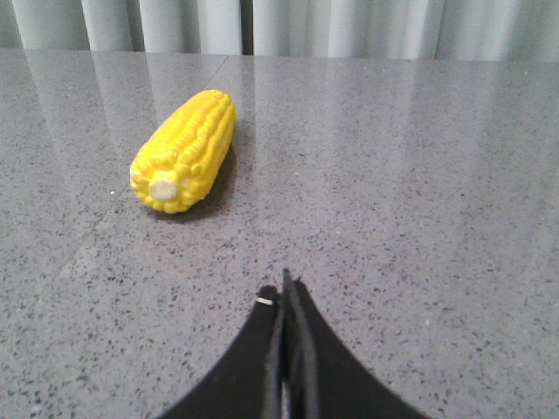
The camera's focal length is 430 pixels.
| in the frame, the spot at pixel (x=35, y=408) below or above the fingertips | below |
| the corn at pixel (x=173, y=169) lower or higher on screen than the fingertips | higher |
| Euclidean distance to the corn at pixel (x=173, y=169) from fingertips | 0.157 m |
